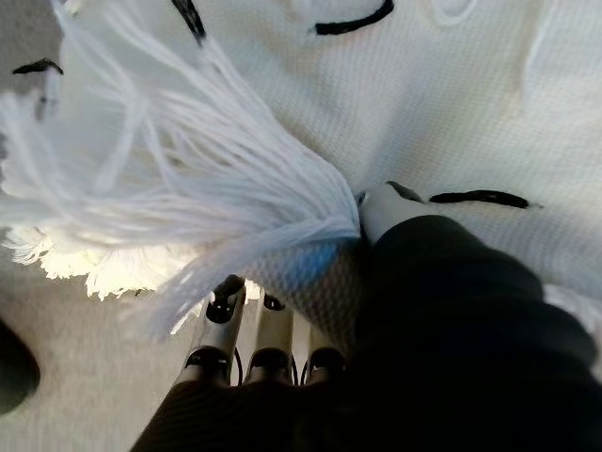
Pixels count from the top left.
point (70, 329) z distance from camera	26cm
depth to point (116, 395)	27cm
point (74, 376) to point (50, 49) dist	30cm
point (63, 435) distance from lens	26cm
